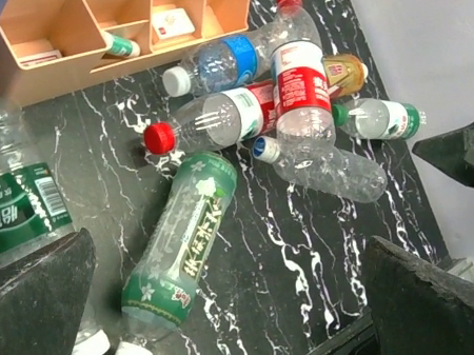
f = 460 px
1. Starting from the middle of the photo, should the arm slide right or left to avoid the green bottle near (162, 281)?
Right.
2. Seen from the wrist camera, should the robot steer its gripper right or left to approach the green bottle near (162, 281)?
Left.
